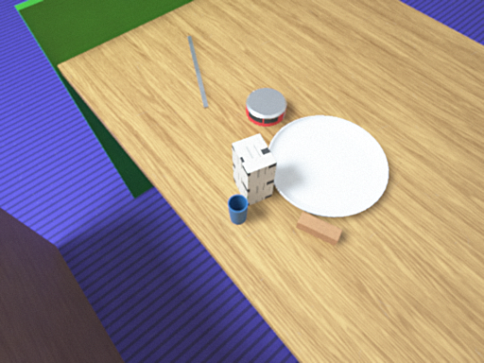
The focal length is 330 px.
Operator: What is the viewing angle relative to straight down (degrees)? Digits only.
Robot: 30
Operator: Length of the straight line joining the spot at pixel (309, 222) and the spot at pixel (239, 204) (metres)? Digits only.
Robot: 0.123
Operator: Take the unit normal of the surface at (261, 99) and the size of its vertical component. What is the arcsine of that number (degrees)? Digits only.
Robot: 90
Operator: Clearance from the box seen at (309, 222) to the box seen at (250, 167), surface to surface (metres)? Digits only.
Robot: 0.065
